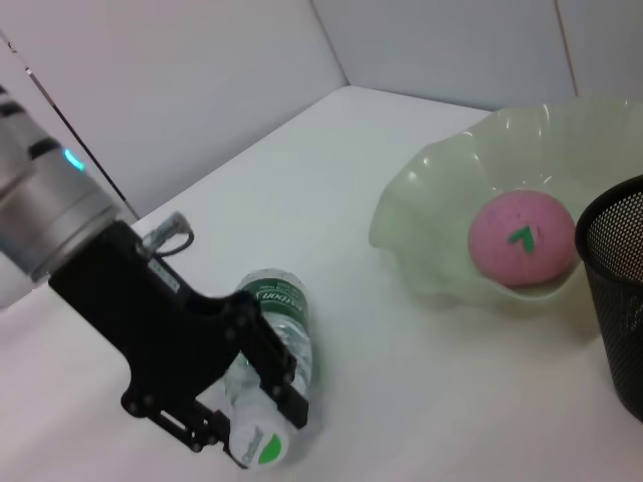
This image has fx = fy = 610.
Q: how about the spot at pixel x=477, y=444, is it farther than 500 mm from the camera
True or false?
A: False.
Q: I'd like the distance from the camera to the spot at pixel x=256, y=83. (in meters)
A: 0.846 m.
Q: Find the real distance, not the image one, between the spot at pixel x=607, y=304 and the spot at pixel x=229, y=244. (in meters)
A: 0.441 m.
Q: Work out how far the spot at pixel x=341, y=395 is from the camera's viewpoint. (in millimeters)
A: 411 mm.
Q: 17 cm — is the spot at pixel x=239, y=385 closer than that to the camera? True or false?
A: False.
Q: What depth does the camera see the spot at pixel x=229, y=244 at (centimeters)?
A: 65.0 cm.
